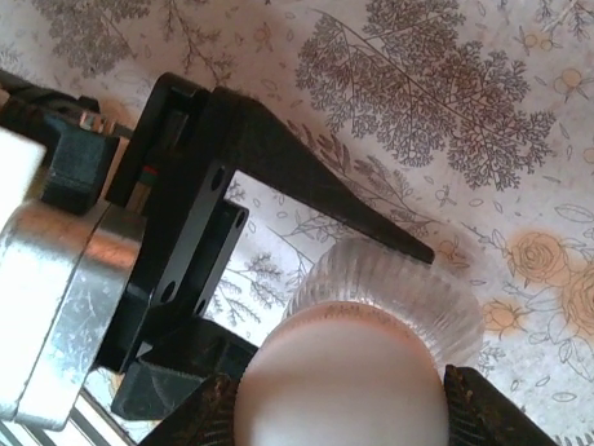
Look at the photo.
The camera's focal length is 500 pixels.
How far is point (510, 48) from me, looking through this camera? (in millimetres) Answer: 272 millimetres
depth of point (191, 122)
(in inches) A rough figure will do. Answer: 6 inches
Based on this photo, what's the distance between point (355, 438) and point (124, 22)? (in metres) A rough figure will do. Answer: 0.33 metres
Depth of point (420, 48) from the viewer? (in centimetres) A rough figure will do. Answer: 29 centimetres
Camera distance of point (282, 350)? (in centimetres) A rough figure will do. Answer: 9 centimetres
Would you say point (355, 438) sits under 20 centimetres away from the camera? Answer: yes
